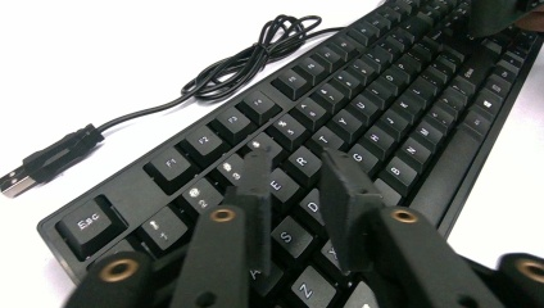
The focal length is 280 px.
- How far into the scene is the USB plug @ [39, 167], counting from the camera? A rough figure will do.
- Roughly 5 inches
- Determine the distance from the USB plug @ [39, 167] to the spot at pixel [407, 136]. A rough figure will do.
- Roughly 7 inches
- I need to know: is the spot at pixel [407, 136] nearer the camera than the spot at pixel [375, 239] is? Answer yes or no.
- No
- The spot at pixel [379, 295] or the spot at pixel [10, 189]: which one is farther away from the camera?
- The spot at pixel [10, 189]
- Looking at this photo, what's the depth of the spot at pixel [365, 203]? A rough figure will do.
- Roughly 3 inches
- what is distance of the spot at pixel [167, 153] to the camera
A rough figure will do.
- Roughly 5 inches
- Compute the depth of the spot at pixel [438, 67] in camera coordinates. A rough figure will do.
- Roughly 8 inches
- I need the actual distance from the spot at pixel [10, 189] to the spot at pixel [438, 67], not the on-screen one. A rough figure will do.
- Roughly 10 inches
